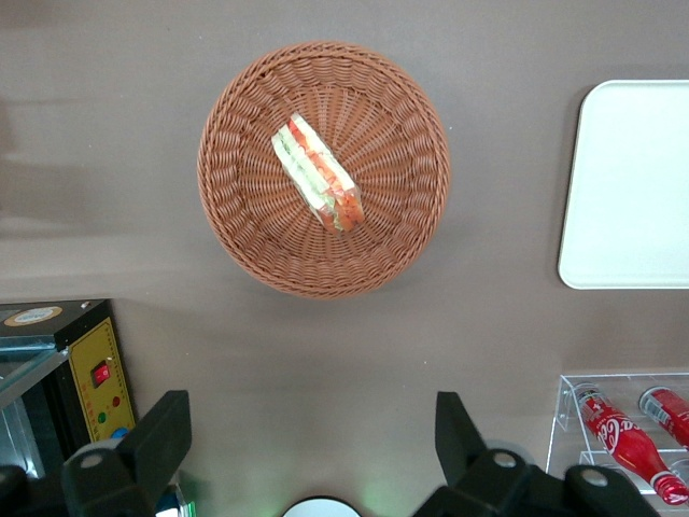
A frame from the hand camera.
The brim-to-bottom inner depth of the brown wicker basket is 5 cm.
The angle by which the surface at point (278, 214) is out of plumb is 87 degrees.
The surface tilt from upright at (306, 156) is 38 degrees.
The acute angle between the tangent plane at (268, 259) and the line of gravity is 30 degrees.
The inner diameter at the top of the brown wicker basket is 28 cm.
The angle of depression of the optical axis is 75 degrees.
